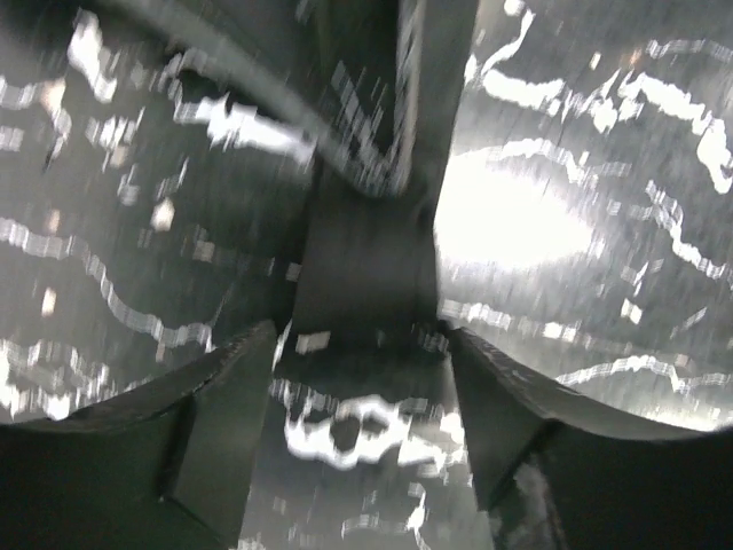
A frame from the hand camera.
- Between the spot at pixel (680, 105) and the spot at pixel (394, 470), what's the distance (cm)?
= 16
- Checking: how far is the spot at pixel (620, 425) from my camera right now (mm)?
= 72
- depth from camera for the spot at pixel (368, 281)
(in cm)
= 15
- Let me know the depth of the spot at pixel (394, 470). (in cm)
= 16
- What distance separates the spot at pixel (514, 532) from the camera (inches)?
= 3
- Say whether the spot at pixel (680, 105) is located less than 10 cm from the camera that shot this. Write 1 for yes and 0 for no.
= 0
